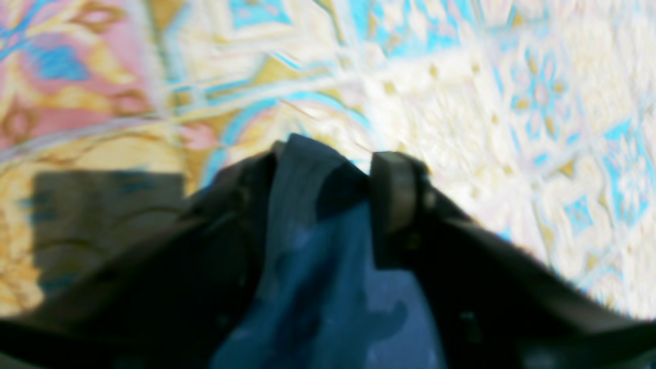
Please tell me the depth of the table located at 462,76 as seen from the camera. (in mm)
132
which of point 566,103 and point 114,132 does the camera see from farther away
point 566,103
point 277,100 further than 40 millimeters from cam
(Y/N)
Y
Relative to the camera, is point 180,176 nearer than point 389,89? (Y/N)
Y
What depth does the camera see the t-shirt located at 319,267 at? (in mm)
99
Tell me the distance between the camera and point 119,184. (in mm)
81
How far is point 607,255 from me, looking through this camera? (in mm)
174
